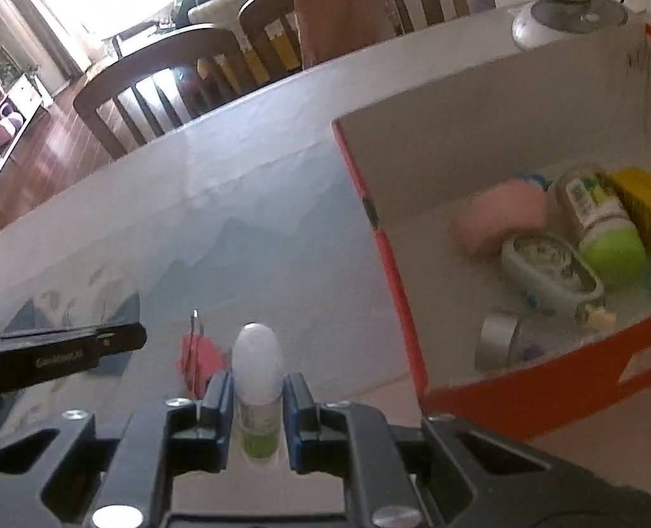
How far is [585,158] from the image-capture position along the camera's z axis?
35.0 centimetres

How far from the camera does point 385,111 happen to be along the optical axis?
1.013 ft

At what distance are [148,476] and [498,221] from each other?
0.271 meters

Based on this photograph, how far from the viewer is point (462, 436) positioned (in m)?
0.084

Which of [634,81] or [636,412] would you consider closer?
[636,412]

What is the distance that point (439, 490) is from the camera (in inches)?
3.04

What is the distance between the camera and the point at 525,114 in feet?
1.062

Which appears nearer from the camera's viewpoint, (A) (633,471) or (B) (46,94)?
(A) (633,471)

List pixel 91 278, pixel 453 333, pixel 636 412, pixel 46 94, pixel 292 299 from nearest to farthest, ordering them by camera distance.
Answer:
pixel 636 412 → pixel 453 333 → pixel 292 299 → pixel 91 278 → pixel 46 94

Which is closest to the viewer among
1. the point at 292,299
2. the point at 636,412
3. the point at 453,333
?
the point at 636,412

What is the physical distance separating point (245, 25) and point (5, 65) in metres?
3.866

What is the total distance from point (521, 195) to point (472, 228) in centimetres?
4.1

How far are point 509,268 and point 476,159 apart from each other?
0.103 m

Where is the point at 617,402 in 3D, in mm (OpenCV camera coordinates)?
(172, 77, 229)

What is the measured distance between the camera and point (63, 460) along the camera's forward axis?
0.209 ft

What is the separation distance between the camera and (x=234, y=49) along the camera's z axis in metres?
0.895

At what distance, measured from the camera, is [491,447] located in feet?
0.262

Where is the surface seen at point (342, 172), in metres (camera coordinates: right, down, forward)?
(0.017, -0.086, 0.443)

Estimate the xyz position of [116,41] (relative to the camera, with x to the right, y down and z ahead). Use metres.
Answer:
(-1.418, -1.590, 2.856)

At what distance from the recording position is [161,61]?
3.089ft

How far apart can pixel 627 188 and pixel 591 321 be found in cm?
10.6

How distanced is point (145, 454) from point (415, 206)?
324 mm

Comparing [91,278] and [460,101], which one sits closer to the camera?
[460,101]
